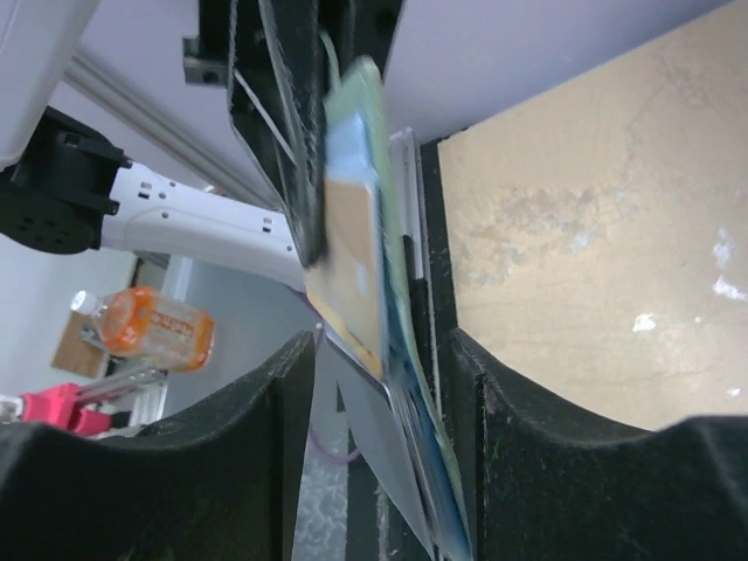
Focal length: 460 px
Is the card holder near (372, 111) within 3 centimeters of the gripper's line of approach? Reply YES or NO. NO
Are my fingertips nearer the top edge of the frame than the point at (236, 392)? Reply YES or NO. YES
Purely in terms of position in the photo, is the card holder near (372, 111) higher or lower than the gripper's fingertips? higher
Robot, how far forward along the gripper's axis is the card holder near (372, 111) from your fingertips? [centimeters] 2.0
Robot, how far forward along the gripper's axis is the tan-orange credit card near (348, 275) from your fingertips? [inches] 0.2
